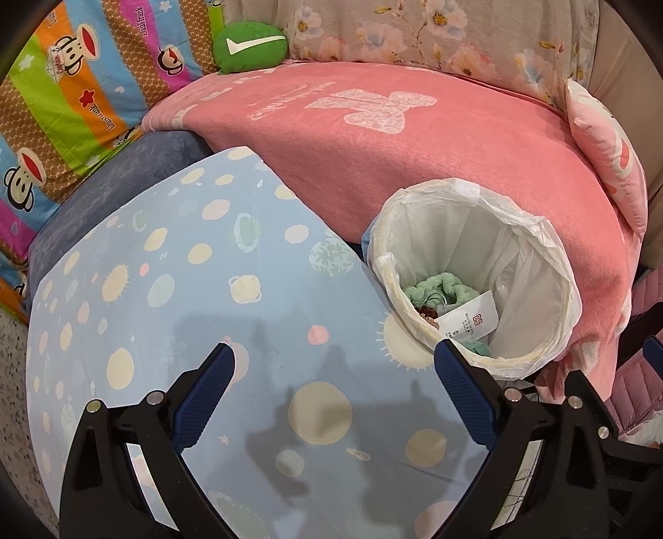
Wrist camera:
For this image, determine the depth of the blue dotted table @ (174, 299).
Depth: 10.0 in.
How far does the camera sit from the surface at (498, 79)?
21.7 in.
Please compute the straight-line distance between the blue dotted table @ (174, 299) and the surface at (498, 79).
About 41.9 in apart.
Out of the surface at (222, 96) and the surface at (546, 282), which is closer in?
The surface at (546, 282), I think.
